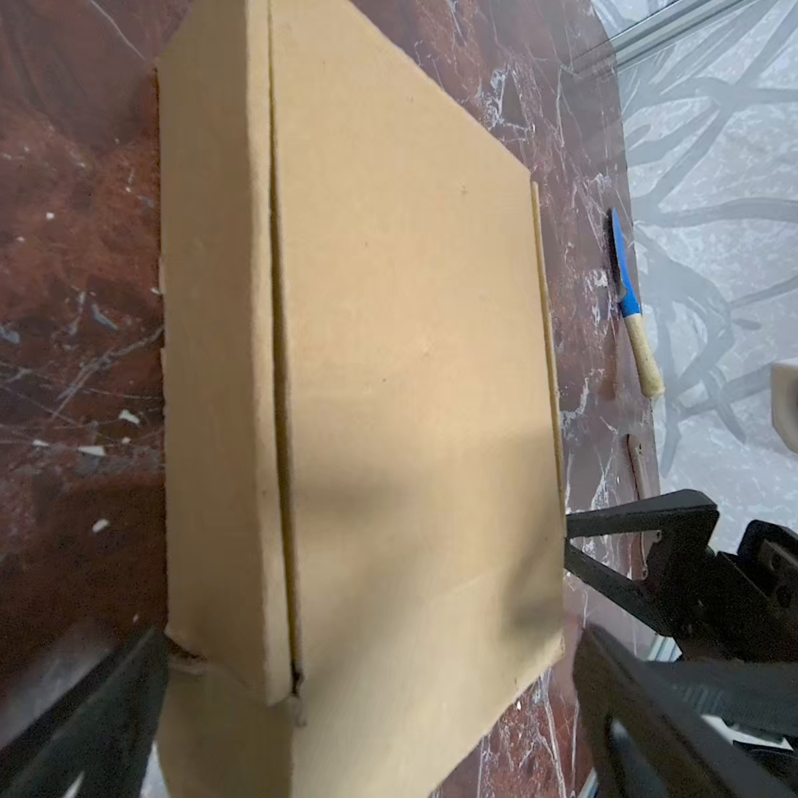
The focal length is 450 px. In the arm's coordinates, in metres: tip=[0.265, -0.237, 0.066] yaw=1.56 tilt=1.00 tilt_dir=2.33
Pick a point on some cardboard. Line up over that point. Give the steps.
Cardboard: at (366, 503)
Where the gripper would land: (345, 649)
Offset right in the image ≈ 0.006 m
Offset up in the image ≈ 0.029 m
Image right, in the arm's axes = (cos(yaw), sin(yaw)) = (cos(1.56), sin(1.56)) = (0.011, 1.000)
Image up, in the arm's axes = (-sin(yaw), cos(yaw)) = (-1.000, 0.011)
Move = offset right × image right + offset up × image up = 0.006 × (0.011, 1.000) + 0.029 × (-1.000, 0.011) = (-0.029, 0.006) m
Goal = tip + move = (0.265, -0.237) + (-0.029, 0.006) = (0.236, -0.231) m
Length of the move = √((-0.029)² + 0.006²) = 0.030 m
Lined up to begin with (within 0.02 m)? 0.030 ≥ 0.02, so no
